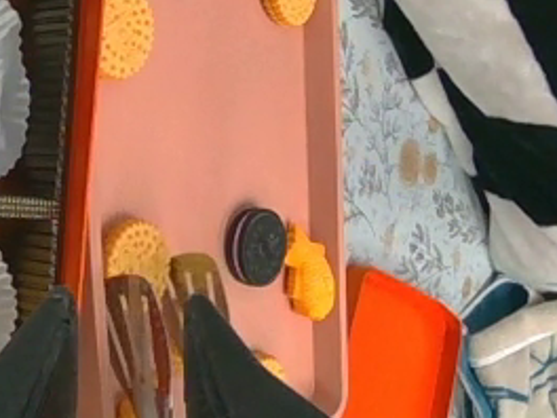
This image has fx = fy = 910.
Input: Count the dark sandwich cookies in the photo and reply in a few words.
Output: One dark sandwich cookie
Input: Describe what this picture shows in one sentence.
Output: A gripper holding a slotted utensil reaches over a pink tray of cookie-like items, with an orange tray and cloths on a floral surface beside it.
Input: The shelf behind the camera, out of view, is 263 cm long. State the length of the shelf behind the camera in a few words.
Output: 263 cm
Input: how far away is the spot at pixel (x=420, y=203) from the camera in this shot
(in cm)
Output: about 78.4 centimeters
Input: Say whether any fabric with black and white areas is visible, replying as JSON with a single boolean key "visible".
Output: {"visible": true}
